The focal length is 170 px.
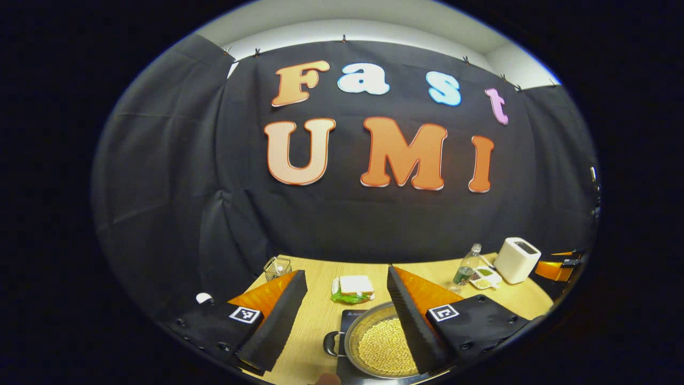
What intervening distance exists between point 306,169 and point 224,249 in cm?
58.9

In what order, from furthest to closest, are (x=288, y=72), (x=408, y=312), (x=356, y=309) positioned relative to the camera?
(x=288, y=72), (x=356, y=309), (x=408, y=312)

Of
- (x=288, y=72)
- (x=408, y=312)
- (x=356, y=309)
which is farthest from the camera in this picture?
(x=288, y=72)

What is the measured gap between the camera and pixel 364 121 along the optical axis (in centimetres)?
59.8

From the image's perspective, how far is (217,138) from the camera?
63.7 cm

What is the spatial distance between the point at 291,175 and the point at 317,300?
1.755 feet

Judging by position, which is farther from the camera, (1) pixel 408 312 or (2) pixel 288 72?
(2) pixel 288 72

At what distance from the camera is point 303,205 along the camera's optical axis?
2.243 ft

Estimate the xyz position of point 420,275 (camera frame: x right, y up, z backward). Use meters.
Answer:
(0.327, -0.383, -0.586)

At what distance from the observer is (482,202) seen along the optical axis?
0.62m

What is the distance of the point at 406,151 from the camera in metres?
0.60

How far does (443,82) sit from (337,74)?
0.49 m

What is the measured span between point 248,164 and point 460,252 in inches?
45.15

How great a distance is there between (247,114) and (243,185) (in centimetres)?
39.2

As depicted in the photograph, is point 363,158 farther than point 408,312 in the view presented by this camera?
Yes

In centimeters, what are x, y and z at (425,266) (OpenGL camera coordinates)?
(38.2, -37.0, -65.2)

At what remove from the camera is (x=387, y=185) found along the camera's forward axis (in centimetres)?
63.4

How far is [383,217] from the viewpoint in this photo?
670 millimetres

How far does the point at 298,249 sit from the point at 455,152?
2.810ft

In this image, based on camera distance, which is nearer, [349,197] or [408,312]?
[408,312]

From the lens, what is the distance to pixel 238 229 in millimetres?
725

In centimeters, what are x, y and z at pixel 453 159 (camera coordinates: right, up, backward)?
(47.4, 16.9, -59.8)

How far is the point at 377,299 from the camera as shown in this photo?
0.47m
